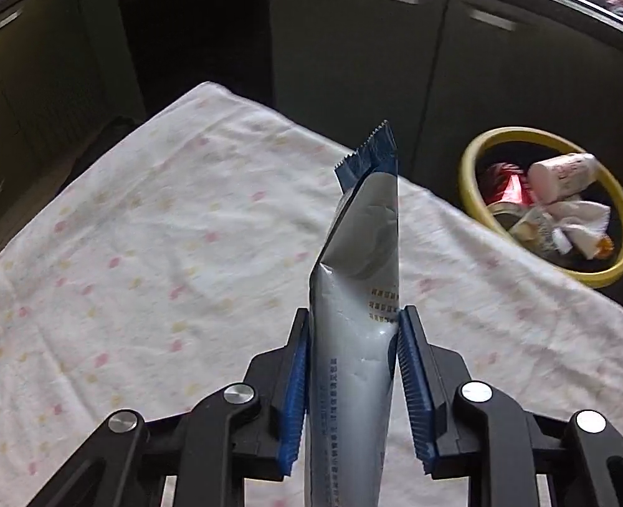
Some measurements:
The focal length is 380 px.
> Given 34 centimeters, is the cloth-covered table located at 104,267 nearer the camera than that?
yes
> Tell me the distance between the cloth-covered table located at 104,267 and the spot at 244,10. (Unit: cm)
approximately 79 centimeters
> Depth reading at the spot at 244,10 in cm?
approximately 78 centimeters
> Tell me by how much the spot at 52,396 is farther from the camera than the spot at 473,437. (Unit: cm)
approximately 14 centimeters
